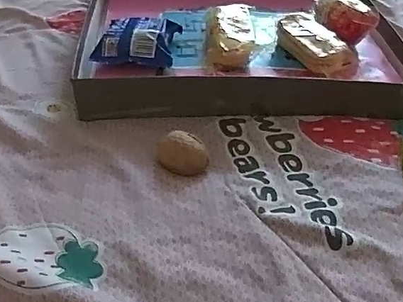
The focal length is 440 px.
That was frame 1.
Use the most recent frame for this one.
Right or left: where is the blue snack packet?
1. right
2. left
2
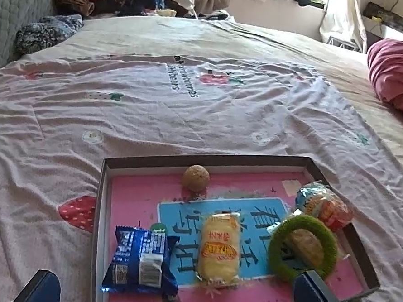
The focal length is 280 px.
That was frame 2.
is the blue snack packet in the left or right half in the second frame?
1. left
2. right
1
